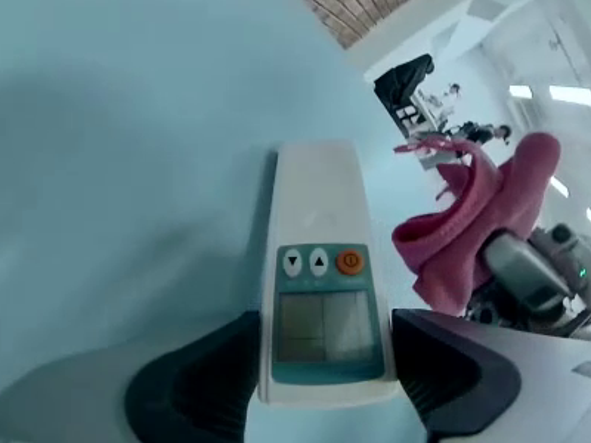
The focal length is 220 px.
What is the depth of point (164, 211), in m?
0.089
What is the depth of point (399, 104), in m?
2.210
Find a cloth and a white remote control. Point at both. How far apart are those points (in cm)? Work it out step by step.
Cloth: at (485, 219), depth ≈ 10.4 cm
White remote control: at (322, 275), depth ≈ 9.0 cm
Gap across the image ≈ 8.9 cm
Depth gap = 10.4 − 9.0 = 1.4 cm
Distance = √(gap across the image² + depth gap²) = √(8.9² + 1.4²) = 9.0 cm
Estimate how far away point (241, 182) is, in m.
0.130
